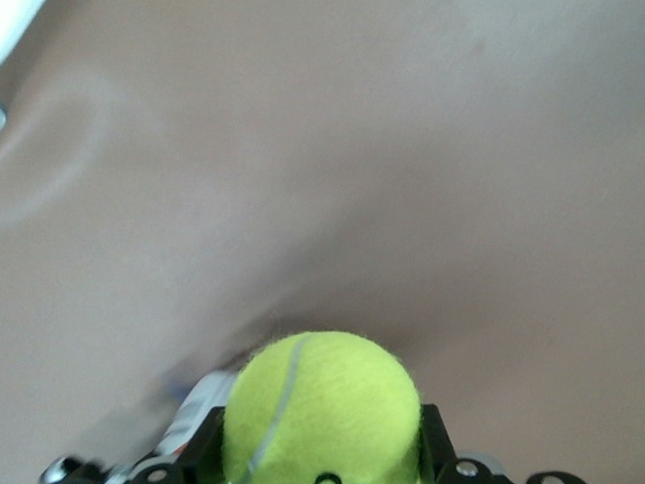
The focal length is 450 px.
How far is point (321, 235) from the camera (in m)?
0.455
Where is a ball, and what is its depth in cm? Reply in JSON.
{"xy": [321, 427], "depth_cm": 12.6}
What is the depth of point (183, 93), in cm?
42.6
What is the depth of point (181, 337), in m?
0.513
